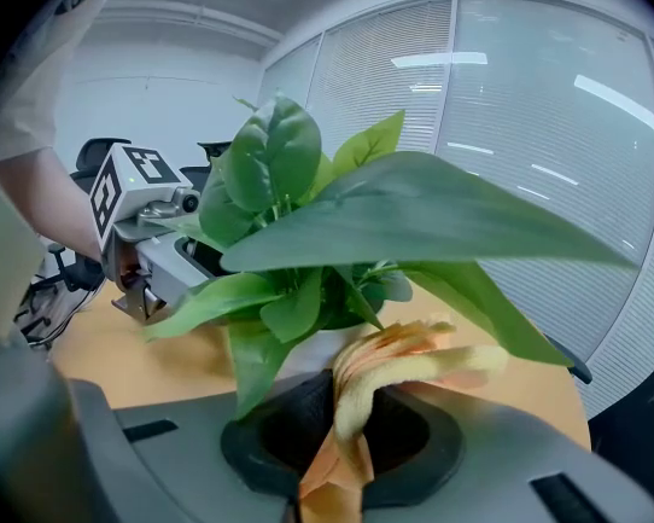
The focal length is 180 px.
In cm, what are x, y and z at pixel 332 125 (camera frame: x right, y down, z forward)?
(2.1, -95.3, 113.4)

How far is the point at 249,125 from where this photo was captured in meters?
0.083

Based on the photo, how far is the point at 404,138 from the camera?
0.811m

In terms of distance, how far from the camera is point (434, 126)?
692mm

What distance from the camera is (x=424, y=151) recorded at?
0.757 m

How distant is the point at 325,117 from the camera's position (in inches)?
46.09

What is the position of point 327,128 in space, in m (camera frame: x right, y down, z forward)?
(-0.012, -0.947, 1.169)

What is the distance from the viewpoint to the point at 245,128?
0.083m

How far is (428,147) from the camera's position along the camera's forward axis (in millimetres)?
738

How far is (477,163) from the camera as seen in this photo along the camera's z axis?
60.7cm

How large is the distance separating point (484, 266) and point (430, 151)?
1.959 feet

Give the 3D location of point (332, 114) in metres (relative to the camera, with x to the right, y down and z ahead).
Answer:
(0.018, -1.042, 1.121)

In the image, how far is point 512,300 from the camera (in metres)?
0.555
